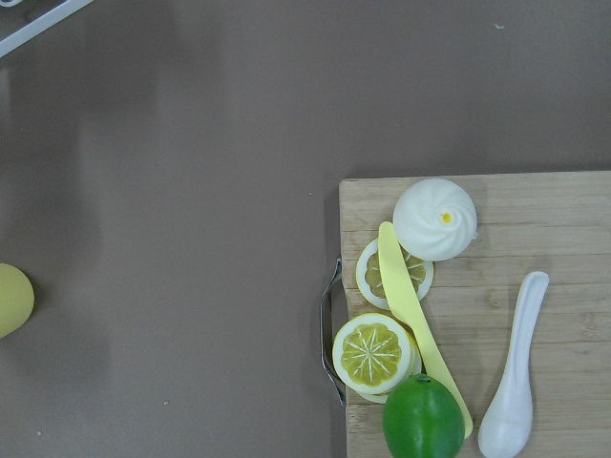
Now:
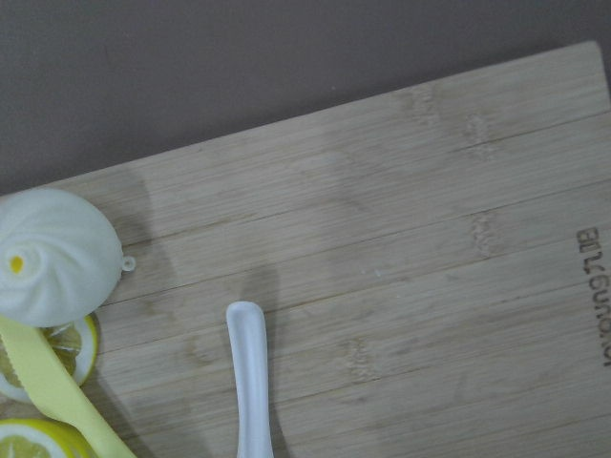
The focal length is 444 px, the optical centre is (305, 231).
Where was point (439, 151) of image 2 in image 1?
out of view
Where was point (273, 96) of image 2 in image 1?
[564, 155]
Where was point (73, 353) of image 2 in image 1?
[418, 282]
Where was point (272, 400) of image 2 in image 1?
[530, 340]
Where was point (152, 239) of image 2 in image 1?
[482, 224]
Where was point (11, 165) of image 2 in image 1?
[391, 158]
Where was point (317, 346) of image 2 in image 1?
[566, 312]
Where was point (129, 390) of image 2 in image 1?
[442, 314]
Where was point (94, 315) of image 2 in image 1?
[433, 262]
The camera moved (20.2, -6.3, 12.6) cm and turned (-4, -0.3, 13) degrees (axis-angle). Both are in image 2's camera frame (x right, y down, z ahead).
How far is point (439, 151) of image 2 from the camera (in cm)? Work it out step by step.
Same point in image 1: out of view, so can't triangulate
Depth ≈ 20.6 cm
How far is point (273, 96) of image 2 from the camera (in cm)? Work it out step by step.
Same point in image 1: (564, 155)
Lens distortion: small
Without the rotation = (564, 155) rotated by (4, 0.3, -13) degrees = (544, 64)
Parallax in x = 544 − 273 = 271 px
Pixels from centre = 544 − 305 = 239 px
Depth = (focal length × move right − pixels from centre × move ahead) / parallax = (444 × 20.2 − 239 × 12.6) / 271 = (8968.8 − 3011.4) / 271 = 5957.4 / 271 = 22.0 cm
